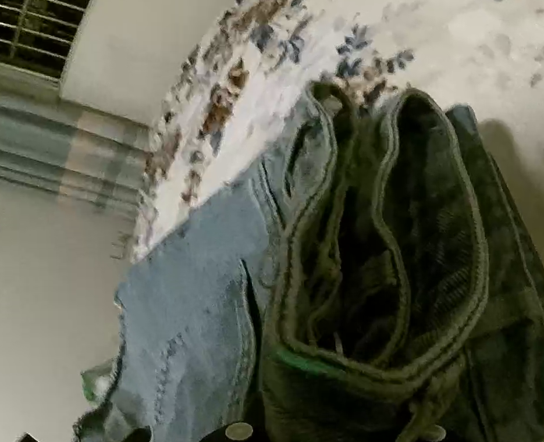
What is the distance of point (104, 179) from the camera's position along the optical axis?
186.4 centimetres

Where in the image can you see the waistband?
(384, 295)

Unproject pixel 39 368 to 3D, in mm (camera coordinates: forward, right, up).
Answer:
(1438, -1233, -677)

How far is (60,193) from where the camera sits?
1876mm

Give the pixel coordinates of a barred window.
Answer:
(6, 10)

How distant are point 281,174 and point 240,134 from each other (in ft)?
1.393

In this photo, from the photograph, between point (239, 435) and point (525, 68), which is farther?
point (525, 68)

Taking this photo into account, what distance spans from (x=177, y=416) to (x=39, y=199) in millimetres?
2198

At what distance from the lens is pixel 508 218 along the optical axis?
0.127 meters

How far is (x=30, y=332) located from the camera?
1.512 m

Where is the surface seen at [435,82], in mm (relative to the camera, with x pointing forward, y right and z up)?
(284, 141, 131)

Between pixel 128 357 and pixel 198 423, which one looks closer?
pixel 198 423

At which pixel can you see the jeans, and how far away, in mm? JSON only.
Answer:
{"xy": [185, 306], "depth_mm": 238}

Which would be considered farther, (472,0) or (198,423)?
(472,0)

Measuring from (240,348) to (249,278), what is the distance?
38 millimetres

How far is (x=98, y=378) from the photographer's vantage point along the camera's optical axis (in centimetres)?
135.6

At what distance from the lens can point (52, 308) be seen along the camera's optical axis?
166.9cm

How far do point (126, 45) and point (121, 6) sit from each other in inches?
7.82

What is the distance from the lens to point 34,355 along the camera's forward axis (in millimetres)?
1461

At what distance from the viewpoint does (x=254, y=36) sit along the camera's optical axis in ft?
2.264
